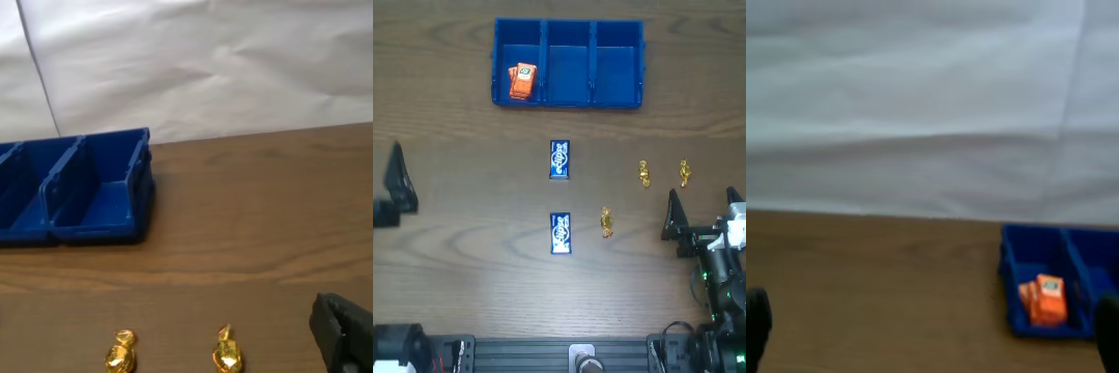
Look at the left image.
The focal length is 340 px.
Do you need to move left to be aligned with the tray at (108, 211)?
yes

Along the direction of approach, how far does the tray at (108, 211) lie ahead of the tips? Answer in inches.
12 in

